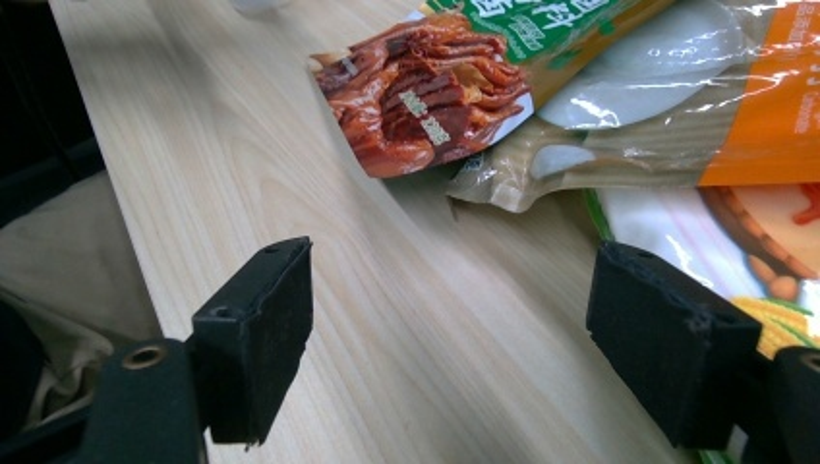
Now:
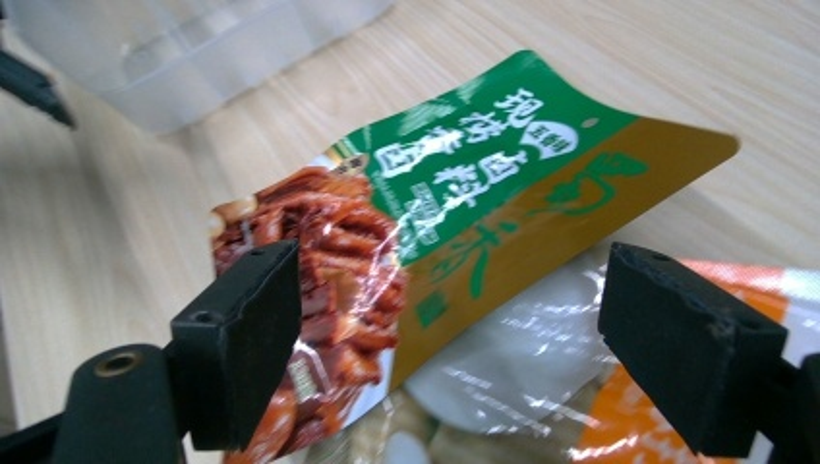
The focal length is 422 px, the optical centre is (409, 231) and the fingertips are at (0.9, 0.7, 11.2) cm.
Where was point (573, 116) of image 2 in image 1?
out of view
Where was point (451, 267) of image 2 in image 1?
[573, 37]
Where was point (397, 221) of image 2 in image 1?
[503, 35]
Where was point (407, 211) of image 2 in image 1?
[510, 29]
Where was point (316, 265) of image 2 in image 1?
[430, 65]
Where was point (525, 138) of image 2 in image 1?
out of view
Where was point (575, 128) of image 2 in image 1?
out of view
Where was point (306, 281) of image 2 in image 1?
[423, 74]
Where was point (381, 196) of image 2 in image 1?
[482, 26]
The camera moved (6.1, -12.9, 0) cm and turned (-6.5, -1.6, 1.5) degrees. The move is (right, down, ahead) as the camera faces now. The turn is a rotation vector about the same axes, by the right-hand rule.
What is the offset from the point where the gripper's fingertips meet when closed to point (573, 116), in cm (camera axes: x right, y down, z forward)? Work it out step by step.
In image 1: out of view, so can't triangulate
Depth ≈ 22.3 cm
Right of the camera = (x − centre x) × depth / focal length = (573 − 409) × 22.3 / 422 = 8.7 cm
Down from the camera = (y − centre y) × depth / focal length = (116 − 231) × 22.3 / 422 = -6.1 cm
Offset = (right, down, depth) − fingertips = (8.7, -6.1, 22.3) − (0.9, 0.7, 11.2) = (7.8, -6.8, 11.1) cm
If I closed now, would that point be between the fingertips? no
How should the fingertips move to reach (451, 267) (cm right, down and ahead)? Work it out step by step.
In image 1: (573, 37)
Lens distortion: small
Corrected for the turn = (573, 37) rotated by (6.5, 1.6, -1.5) degrees = (591, -32)
Shift in y = -32 − 267 = -299 px
Pixels from centre = -32 − 231 = -263 px
Depth = (focal length × move down − pixels from centre × move ahead) / shift = (422 × (-12.9) − (-263) × 0) / (-299) = (-5443.8 − 0) / (-299) = -5443.8 / (-299) = 18.2 cm
Right of the camera = (x − centre x) × depth / focal length = (451 − 409) × 18.2 / 422 = 1.8 cm
Down from the camera = (y − centre y) × depth / focal length = (267 − 231) × 18.2 / 422 = 1.6 cm
Offset = (right, down, depth) − fingertips = (1.8, 1.6, 18.2) − (0.9, 0.7, 11.2) = (0.9, 0.9, 7.0) cm
If I closed now, would that point be between the fingertips? no
